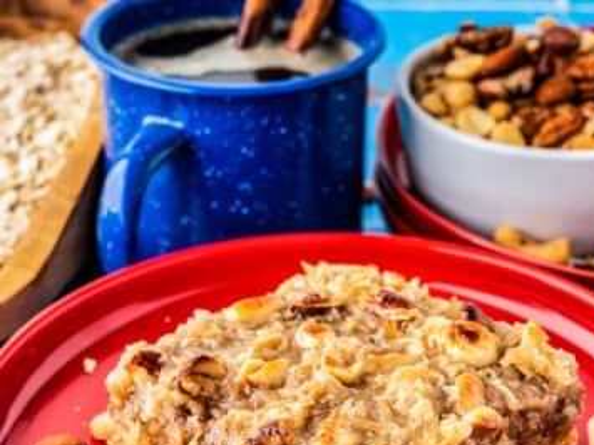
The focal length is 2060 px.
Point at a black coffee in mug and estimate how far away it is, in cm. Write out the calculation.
Position in the image: (226, 57)
Opposite edges: (114, 49), (353, 57)
Span in the image = sqrt((353 - 114)^2 + (57 - 49)^2) = 239 px
True span ≈ 7.2 cm
Distance = focal length * true span / span in the image = 2060 * 7.2 / 239 = 62.1 cm
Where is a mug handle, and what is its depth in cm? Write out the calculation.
Position in the image: (133, 188)
Opposite edges: (102, 266), (159, 119)
Span in the image = sqrt((159 - 102)^2 + (266 - 119)^2) = 158 px
True span ≈ 4.4 cm
Distance = focal length * true span / span in the image = 2060 * 4.4 / 158 = 57.4 cm
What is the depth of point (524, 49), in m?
0.630
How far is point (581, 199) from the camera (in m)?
0.602
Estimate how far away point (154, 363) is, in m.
0.501
